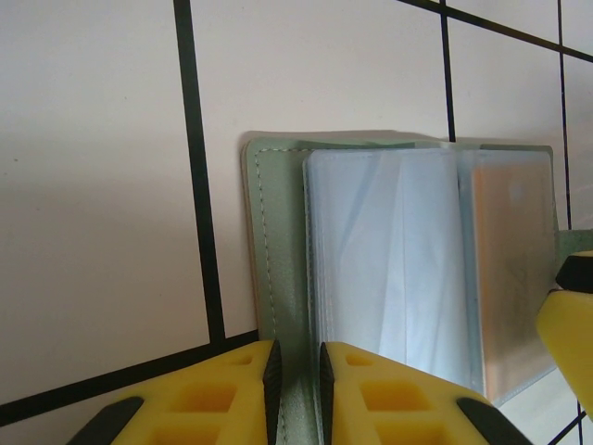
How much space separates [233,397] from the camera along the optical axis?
66 mm

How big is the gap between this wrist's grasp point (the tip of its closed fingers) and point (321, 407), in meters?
0.016

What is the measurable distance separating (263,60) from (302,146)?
24mm

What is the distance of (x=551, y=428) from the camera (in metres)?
0.183

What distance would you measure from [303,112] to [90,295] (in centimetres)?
6.9

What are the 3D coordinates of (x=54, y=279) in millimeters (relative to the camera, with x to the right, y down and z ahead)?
(-47, 11, 70)

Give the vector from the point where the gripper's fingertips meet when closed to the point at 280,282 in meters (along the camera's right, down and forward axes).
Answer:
(-0.005, -0.019, 0.003)

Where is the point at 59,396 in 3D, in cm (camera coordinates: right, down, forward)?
(-4.6, 3.3, 7.1)

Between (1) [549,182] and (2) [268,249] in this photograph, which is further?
(1) [549,182]

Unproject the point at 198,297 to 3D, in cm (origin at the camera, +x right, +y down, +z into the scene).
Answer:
(-2.2, 1.7, 8.6)

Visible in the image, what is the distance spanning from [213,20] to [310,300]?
7.5 centimetres

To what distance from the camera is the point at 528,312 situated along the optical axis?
6.21 inches

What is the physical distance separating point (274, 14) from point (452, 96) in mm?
78

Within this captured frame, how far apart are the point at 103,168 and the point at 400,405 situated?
0.253ft

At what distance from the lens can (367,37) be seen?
115 millimetres

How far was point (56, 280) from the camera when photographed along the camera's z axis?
0.231 ft

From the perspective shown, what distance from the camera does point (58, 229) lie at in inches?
2.78

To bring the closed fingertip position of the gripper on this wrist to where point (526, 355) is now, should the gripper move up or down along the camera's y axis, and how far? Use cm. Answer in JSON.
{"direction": "down", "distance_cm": 2.3}

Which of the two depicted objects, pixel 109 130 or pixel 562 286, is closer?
pixel 109 130

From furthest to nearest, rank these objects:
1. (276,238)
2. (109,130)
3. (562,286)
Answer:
(562,286), (276,238), (109,130)

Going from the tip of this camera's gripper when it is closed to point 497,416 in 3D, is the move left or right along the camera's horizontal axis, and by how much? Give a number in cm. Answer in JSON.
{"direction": "right", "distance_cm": 3.2}

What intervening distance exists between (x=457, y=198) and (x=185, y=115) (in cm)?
9.8

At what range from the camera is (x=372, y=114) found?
116 mm

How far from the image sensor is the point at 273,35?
0.097 m

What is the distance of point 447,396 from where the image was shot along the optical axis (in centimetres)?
6.5

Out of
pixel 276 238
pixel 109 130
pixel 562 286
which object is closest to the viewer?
pixel 109 130

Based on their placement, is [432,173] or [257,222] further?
[432,173]
